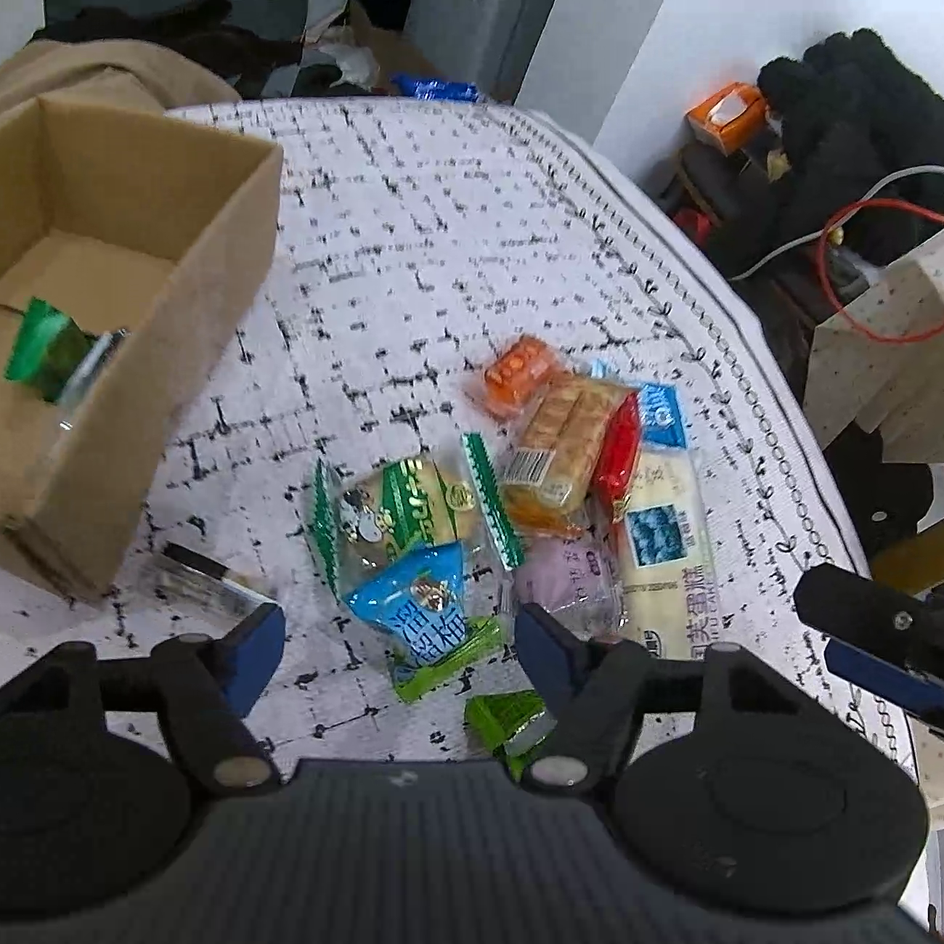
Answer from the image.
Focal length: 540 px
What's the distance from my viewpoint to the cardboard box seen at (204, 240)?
16.6 centimeters
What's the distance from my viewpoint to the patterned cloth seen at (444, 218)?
33.5 centimeters
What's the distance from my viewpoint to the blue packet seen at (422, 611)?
19.0 centimeters
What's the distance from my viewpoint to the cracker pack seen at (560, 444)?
22.9 centimeters
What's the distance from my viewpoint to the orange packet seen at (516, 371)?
25.2 centimeters
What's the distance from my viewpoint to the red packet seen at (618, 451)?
23.0 centimeters
